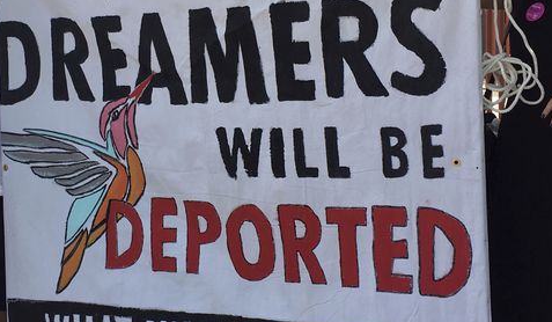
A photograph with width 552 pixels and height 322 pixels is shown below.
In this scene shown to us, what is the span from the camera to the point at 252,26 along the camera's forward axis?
295cm

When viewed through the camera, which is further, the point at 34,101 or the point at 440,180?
the point at 34,101

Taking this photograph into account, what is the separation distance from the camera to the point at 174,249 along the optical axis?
10.1 ft

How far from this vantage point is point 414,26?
2.73 m

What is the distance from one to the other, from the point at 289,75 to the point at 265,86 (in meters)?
0.09

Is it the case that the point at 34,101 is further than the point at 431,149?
Yes

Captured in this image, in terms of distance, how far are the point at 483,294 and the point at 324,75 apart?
0.79m

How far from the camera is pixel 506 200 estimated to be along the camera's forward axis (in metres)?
2.97

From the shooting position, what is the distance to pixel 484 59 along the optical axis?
2.84m

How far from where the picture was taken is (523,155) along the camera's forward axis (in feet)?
9.49

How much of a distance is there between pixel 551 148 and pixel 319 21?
2.58 feet

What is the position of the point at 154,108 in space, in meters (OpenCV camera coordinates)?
(-0.41, -0.18, 3.10)

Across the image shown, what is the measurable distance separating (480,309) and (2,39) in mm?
1912

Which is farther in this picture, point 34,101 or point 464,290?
point 34,101

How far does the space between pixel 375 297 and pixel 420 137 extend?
1.65ft

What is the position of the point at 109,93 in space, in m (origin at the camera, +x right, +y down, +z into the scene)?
(-0.58, -0.24, 3.17)

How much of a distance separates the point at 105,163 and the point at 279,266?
0.72 metres

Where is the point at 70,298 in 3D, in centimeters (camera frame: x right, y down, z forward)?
(-73, 49, 325)

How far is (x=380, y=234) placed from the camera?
2810mm

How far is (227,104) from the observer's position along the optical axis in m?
2.99

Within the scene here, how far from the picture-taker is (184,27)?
9.99ft
